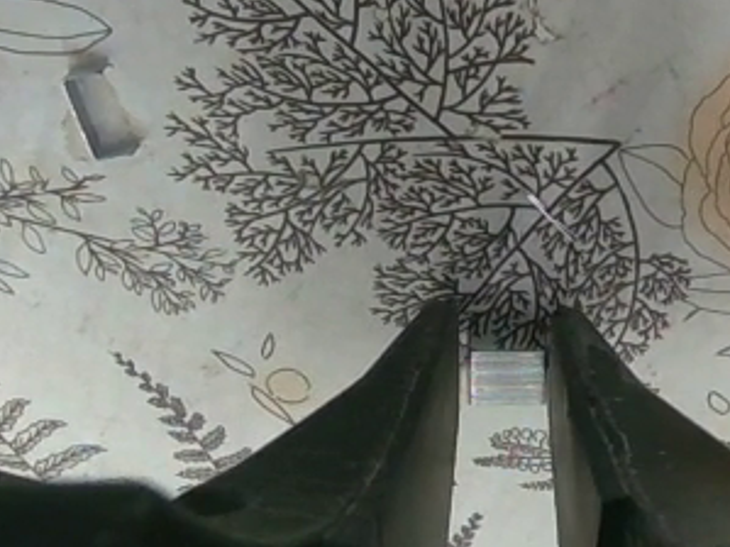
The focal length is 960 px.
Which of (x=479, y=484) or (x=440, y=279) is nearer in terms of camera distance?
(x=440, y=279)

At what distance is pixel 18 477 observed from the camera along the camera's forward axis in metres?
0.181

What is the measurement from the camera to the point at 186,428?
0.171m

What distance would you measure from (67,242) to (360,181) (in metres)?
0.046

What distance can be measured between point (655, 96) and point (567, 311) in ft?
0.114

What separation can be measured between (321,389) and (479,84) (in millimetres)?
60

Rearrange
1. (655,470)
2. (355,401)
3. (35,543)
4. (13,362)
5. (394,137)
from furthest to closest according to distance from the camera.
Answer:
(13,362), (394,137), (355,401), (655,470), (35,543)

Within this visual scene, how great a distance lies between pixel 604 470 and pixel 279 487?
0.028 m

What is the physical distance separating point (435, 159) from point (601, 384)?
0.046 m

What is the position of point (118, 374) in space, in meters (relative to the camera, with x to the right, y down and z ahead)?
(-0.040, 0.016, 0.166)

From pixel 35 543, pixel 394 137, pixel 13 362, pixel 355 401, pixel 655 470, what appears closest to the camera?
pixel 35 543

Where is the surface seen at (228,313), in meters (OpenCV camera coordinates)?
(-0.021, 0.006, 0.157)

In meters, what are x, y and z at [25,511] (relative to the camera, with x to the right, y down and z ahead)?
(-0.012, 0.008, 0.037)

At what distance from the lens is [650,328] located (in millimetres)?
149

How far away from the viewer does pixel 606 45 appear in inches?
4.93

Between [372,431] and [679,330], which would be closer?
[372,431]

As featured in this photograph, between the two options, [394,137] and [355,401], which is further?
[394,137]

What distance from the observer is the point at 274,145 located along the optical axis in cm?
13.9

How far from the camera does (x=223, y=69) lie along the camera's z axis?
134 millimetres

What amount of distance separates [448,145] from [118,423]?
0.077 meters

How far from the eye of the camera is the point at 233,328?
0.158 m

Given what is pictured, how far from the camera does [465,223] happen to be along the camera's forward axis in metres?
0.143

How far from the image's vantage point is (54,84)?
138mm
